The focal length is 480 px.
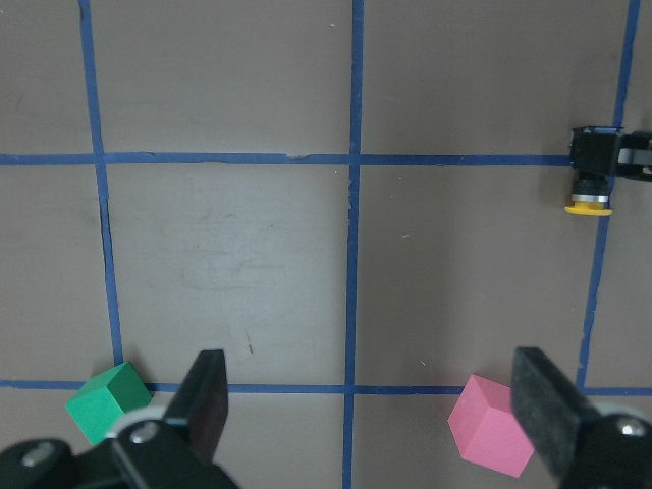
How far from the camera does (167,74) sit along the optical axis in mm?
426

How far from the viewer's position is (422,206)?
0.451 metres

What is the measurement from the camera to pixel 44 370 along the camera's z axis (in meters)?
0.494

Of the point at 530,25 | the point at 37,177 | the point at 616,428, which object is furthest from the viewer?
the point at 37,177

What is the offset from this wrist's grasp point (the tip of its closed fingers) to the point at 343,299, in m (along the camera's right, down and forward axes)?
(-0.002, 0.017, 0.313)

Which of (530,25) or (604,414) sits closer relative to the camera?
(604,414)

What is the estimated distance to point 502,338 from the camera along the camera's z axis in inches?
18.92

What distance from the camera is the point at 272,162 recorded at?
442 millimetres

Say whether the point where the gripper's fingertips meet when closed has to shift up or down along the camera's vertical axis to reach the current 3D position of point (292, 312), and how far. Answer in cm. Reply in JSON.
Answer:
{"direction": "down", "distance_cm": 3.1}

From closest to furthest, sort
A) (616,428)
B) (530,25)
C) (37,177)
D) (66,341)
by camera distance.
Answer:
(616,428) < (530,25) < (37,177) < (66,341)

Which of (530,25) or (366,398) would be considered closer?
(530,25)

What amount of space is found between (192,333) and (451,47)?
36.7 cm

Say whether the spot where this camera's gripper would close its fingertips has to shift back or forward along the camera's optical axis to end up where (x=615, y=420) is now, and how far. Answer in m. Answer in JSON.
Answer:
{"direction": "back", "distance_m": 0.056}

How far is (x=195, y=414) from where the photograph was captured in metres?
0.112

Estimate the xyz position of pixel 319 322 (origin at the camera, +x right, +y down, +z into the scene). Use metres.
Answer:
(-0.015, 0.080, 0.479)

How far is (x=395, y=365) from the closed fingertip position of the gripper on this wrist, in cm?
34.5

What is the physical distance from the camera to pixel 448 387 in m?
0.494

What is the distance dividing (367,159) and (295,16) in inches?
5.43

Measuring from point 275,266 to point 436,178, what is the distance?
0.175 m

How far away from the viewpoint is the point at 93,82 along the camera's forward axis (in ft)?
1.402

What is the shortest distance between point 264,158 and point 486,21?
22.9 centimetres

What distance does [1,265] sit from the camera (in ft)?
1.535

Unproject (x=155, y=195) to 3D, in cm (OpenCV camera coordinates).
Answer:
(-16.9, -4.5, 45.1)

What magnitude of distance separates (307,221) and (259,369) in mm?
163

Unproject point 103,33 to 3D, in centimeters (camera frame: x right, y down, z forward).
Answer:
(-20.3, -18.5, 41.8)

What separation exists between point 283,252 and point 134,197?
0.150 metres
